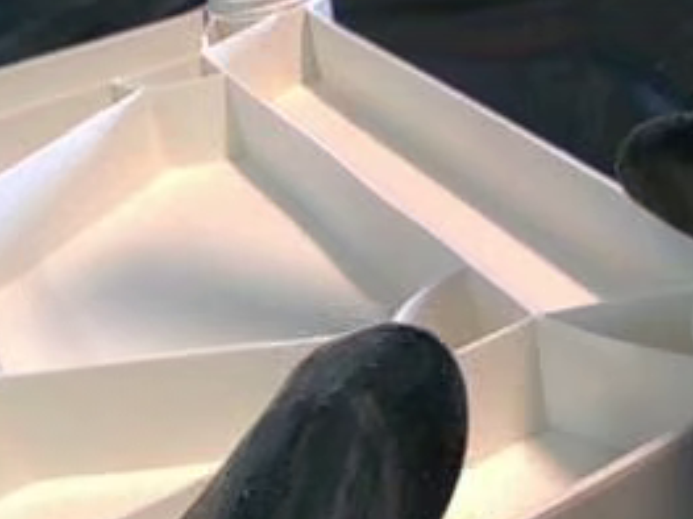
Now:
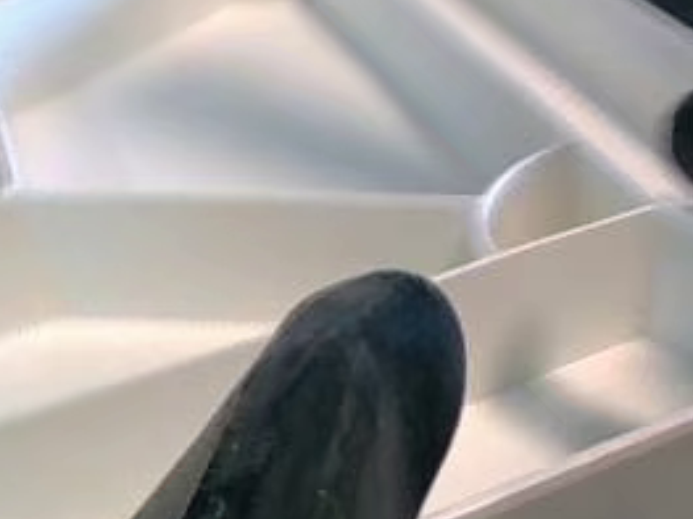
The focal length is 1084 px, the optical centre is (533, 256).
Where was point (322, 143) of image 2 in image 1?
[259, 290]
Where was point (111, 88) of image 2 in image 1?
[68, 262]
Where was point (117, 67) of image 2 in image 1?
[71, 242]
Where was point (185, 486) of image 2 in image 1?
on the gripper
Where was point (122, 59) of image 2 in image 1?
[75, 234]
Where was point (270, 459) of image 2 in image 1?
on the gripper
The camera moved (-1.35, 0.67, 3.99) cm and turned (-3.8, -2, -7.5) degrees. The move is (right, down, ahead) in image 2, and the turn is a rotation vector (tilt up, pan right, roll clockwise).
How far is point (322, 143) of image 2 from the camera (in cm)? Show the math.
Match in image 1: (259, 290)
Lens distortion: small
With the camera's turn undone = (259, 290) rotated by (3.8, 2, 7.5) degrees = (301, 185)
Disparity in y = 185 − 143 = 42 px
Pixels from centre = 185 − 256 = -71 px
Depth = (focal length × move down − pixels from centre × move ahead) / disparity = (1084 × 0.67 − (-71) × 3.99) / 42 = (726.28 − (-283.29)) / 42 = 1009.57 / 42 = 24.0 cm
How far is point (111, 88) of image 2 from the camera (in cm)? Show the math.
Match in image 1: (68, 262)
Lens distortion: small
With the camera's turn undone = (68, 262) rotated by (3.8, 2, 7.5) degrees = (118, 133)
Disparity in y = 133 − 88 = 45 px
Pixels from centre = 133 − 256 = -123 px
Depth = (focal length × move down − pixels from centre × move ahead) / disparity = (1084 × 0.67 − (-123) × 3.99) / 45 = (726.28 − (-490.77)) / 45 = 1217.05 / 45 = 27.0 cm
